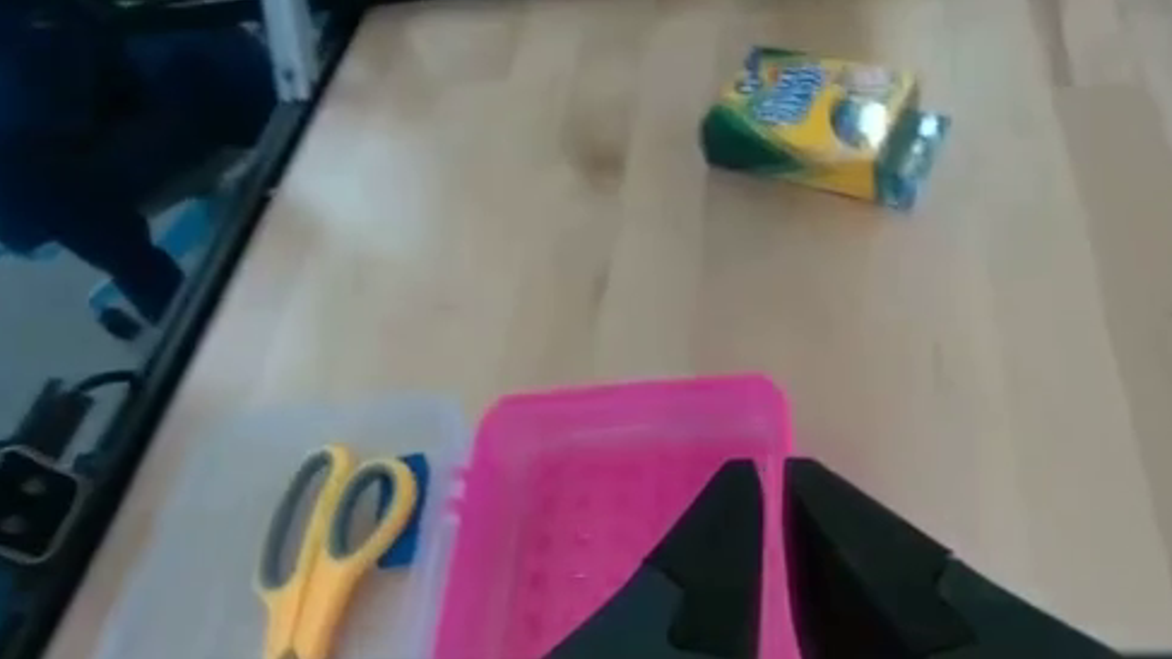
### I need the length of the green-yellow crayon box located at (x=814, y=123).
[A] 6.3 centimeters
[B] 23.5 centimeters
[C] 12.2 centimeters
[C] 12.2 centimeters

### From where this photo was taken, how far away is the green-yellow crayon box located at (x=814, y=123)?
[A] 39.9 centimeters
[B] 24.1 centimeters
[A] 39.9 centimeters

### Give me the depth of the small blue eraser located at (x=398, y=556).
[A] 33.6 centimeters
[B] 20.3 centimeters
[A] 33.6 centimeters

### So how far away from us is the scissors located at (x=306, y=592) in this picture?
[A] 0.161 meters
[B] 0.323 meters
[B] 0.323 meters

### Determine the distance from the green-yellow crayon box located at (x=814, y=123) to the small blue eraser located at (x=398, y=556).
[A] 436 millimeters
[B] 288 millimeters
[B] 288 millimeters

